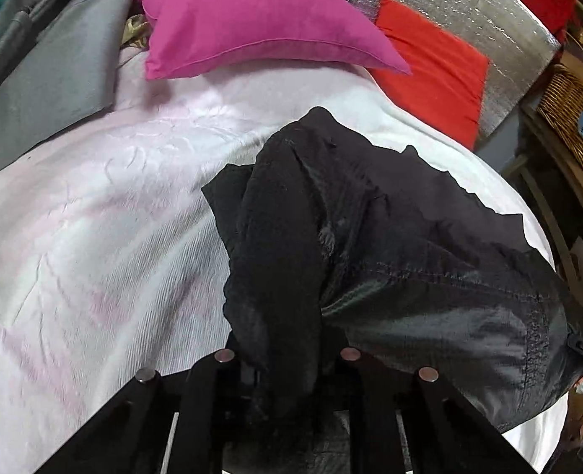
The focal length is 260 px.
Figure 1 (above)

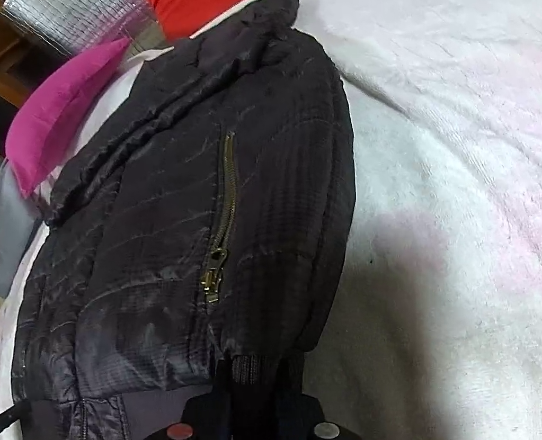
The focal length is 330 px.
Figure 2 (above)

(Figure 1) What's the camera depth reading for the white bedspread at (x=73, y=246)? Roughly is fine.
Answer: Approx. 16 cm
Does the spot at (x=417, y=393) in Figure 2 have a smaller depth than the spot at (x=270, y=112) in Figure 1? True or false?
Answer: True
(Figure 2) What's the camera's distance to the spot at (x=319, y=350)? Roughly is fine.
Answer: Approx. 15 cm
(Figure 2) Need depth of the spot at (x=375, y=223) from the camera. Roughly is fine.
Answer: Approx. 17 cm
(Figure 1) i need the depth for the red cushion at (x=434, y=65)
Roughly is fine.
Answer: Approx. 49 cm
